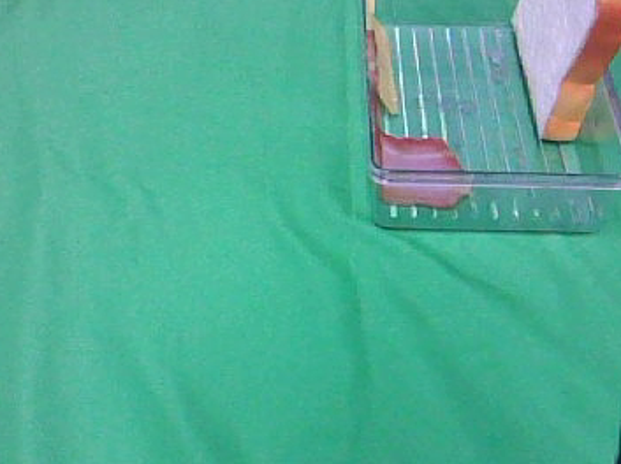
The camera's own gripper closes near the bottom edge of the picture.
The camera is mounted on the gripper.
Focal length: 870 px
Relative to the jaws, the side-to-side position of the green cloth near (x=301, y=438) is 4mm right.
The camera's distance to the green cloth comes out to 385mm.
